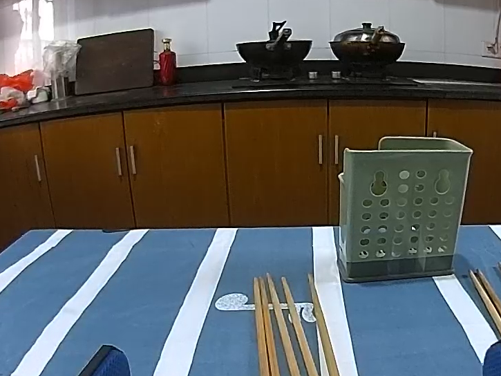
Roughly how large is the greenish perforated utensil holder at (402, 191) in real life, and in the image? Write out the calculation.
Physical size ≈ 15.4 cm
Opposite edges: (405, 137), (405, 277)
Size in the image = 277 − 137 = 140 px
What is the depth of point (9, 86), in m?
1.70
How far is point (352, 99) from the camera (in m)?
1.49
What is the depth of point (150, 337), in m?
0.35
